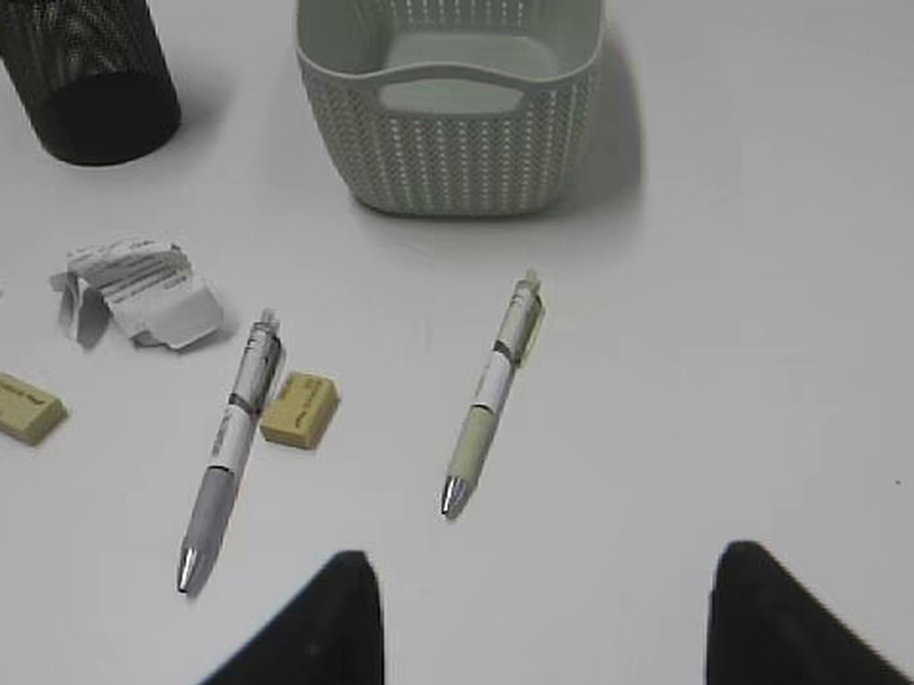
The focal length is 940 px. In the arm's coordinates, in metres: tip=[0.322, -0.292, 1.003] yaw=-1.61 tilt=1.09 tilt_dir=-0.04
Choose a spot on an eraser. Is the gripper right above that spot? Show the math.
Eraser: at (12, 407)
Going straight down, the gripper lands: below the picture
Gap right in the picture ≈ -0.221 m
Gap up in the picture ≈ 0.202 m
Picture right, in the arm's axes = (cos(yaw), sin(yaw)) = (cos(-1.61), sin(-1.61)) = (-0.039, -0.999)
Picture up, in the arm's axes = (-sin(yaw), cos(yaw)) = (0.999, -0.039)
Move = gap right * picture right + gap up * picture up = -0.221 * (-0.039, -0.999) + 0.202 * (0.999, -0.039) = (0.210, 0.213) m
Target = tip + move = (0.322, -0.292) + (0.210, 0.213) = (0.532, -0.079) m
Length of the move = sqrt(0.210^2 + 0.213^2) = 0.299 m
Lined up (within 0.02 m)? 0.299 >= 0.02, so no
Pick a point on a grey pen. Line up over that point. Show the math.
Grey pen: at (264, 350)
Going straight down, the gripper lands: below the picture
Gap right in the picture ≈ -0.123 m
Gap up in the picture ≈ 0.239 m
Picture right, in the arm's axes = (cos(yaw), sin(yaw)) = (cos(-1.61), sin(-1.61)) = (-0.039, -0.999)
Picture up, in the arm's axes = (-sin(yaw), cos(yaw)) = (0.999, -0.039)
Move = gap right * picture right + gap up * picture up = -0.123 * (-0.039, -0.999) + 0.239 * (0.999, -0.039) = (0.244, 0.114) m
Target = tip + move = (0.322, -0.292) + (0.244, 0.114) = (0.566, -0.178) m
Length of the move = sqrt(0.244^2 + 0.114^2) = 0.269 m
Lined up already (within 0.02 m)? 0.269 >= 0.02, so no
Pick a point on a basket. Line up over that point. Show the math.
Basket: at (452, 104)
Going straight down, the gripper lands: below the picture
Gap right in the picture ≈ -0.041 m
Gap up in the picture ≈ 0.355 m
Picture right, in the arm's axes = (cos(yaw), sin(yaw)) = (cos(-1.61), sin(-1.61)) = (-0.039, -0.999)
Picture up, in the arm's axes = (-sin(yaw), cos(yaw)) = (0.999, -0.039)
Move = gap right * picture right + gap up * picture up = -0.041 * (-0.039, -0.999) + 0.355 * (0.999, -0.039) = (0.356, 0.027) m
Target = tip + move = (0.322, -0.292) + (0.356, 0.027) = (0.678, -0.265) m
Length of the move = sqrt(0.356^2 + 0.027^2) = 0.357 m
Lined up already (within 0.02 m)? 0.357 >= 0.02, so no
